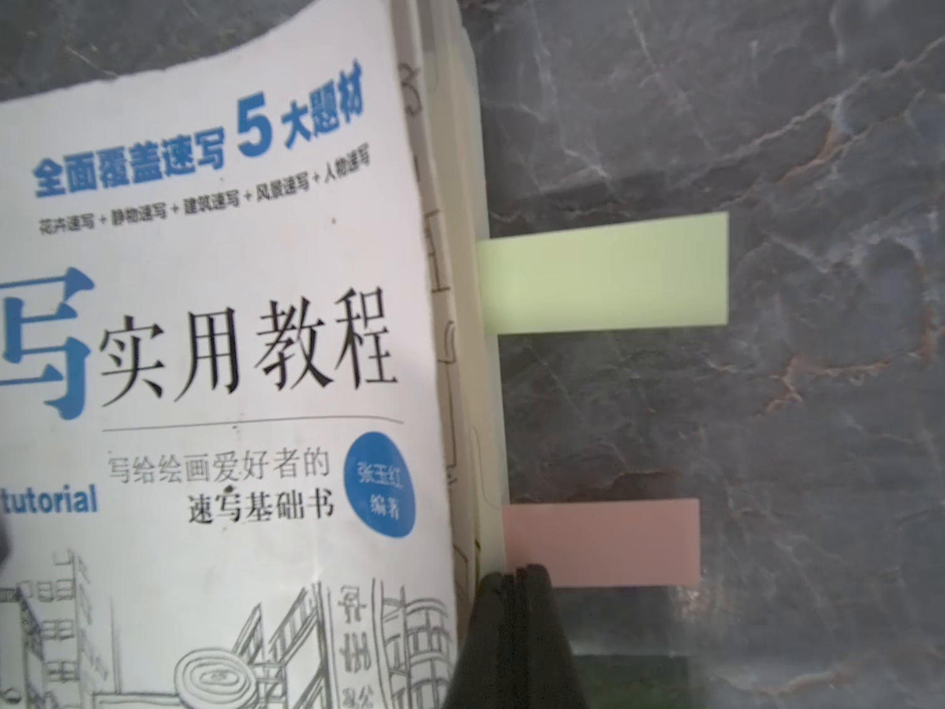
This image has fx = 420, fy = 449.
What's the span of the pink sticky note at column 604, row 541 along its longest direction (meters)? close to 0.046 meters
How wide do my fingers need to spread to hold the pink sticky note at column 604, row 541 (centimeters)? 2.0 centimeters
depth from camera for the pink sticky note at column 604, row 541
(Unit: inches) Estimated at 4.0 inches.
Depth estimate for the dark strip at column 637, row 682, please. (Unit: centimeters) The camera is 10.8 centimeters from the dark strip at column 637, row 682.
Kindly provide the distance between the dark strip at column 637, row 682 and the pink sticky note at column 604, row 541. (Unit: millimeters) They're about 39 millimeters apart.
